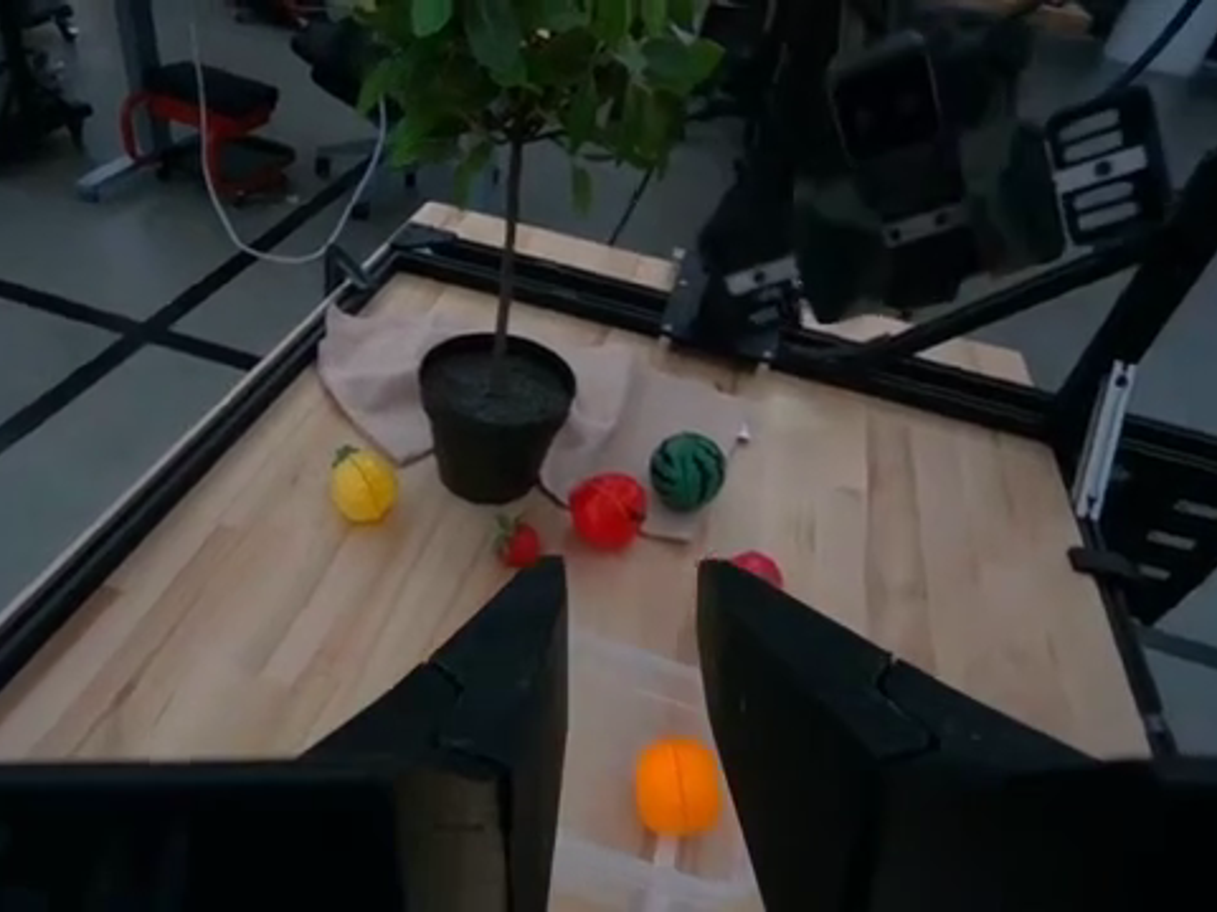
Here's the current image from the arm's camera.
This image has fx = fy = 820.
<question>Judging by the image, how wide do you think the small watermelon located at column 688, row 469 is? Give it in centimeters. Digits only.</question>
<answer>5.8</answer>
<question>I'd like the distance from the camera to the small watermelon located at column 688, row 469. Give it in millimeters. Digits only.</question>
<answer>650</answer>
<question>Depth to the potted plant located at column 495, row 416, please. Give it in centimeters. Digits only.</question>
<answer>61.1</answer>
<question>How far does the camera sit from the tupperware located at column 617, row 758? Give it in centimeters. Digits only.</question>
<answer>51.1</answer>
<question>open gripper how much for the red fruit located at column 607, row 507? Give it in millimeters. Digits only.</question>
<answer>57</answer>
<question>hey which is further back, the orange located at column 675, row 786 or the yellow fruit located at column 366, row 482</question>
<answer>yellow fruit</answer>
